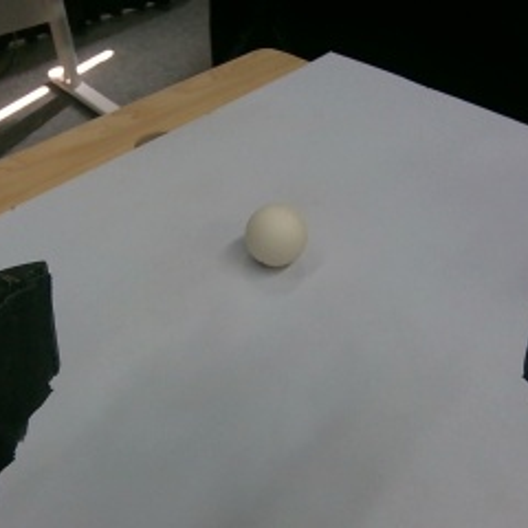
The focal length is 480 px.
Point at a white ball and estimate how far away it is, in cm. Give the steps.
Pixel: (276, 229)
Opposite edges: (276, 205), (276, 267)
Size in the image = 267 − 205 = 62 px
Real size ≈ 3.9 cm
Distance = focal length × real size / size in the image = 480 × 3.9 / 62 = 30.2 cm
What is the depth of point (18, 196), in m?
0.395
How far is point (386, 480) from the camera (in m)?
0.226
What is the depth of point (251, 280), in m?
0.310
